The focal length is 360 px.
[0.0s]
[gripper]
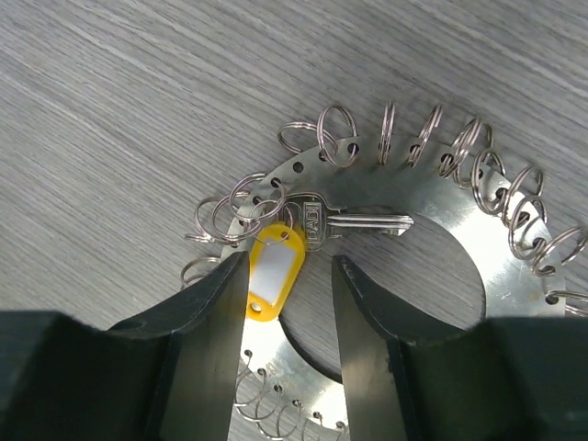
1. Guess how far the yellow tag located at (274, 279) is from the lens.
roughly 15.6 cm
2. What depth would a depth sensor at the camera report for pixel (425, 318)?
roughly 8.1 cm
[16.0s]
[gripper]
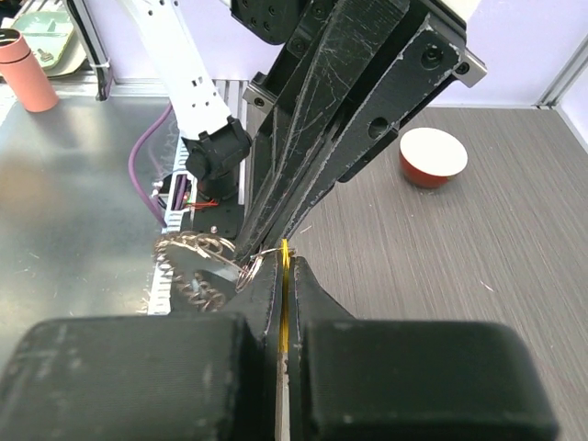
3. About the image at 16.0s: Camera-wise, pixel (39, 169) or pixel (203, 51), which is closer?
pixel (39, 169)
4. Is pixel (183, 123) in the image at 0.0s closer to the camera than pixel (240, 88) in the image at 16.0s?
yes
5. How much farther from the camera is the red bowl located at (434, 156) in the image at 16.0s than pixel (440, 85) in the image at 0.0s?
51.6 cm
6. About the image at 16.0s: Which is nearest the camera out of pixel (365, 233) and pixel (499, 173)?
pixel (365, 233)
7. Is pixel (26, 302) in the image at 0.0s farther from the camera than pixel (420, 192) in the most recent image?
no
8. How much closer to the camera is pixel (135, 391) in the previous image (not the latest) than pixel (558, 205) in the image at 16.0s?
59.5 cm
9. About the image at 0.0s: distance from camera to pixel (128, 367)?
roughly 4.9 cm
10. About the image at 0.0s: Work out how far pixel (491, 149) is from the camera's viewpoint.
roughly 12.5 cm
